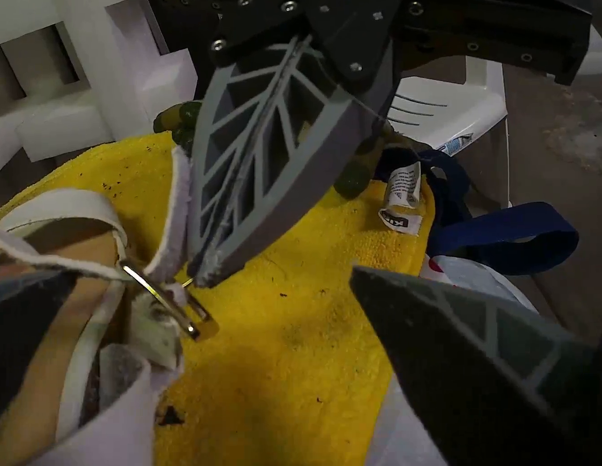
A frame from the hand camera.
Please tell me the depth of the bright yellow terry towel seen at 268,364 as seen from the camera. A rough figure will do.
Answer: About 183 millimetres.
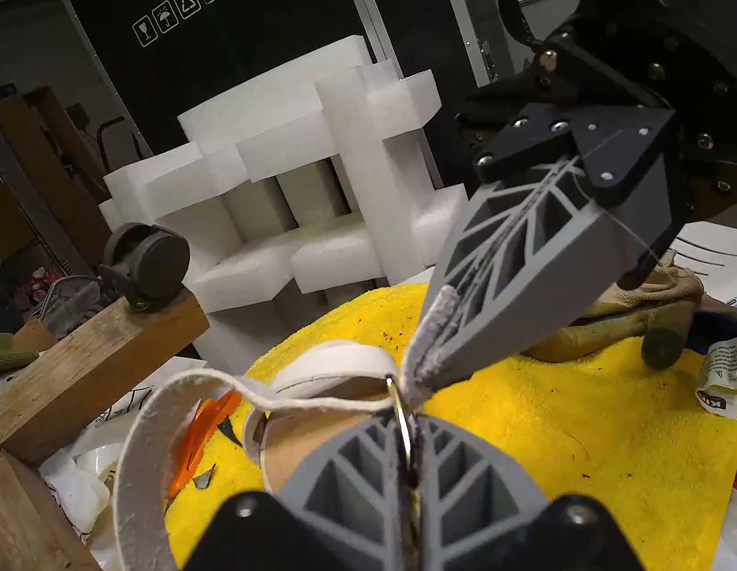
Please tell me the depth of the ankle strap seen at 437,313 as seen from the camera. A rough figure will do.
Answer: About 116 millimetres.
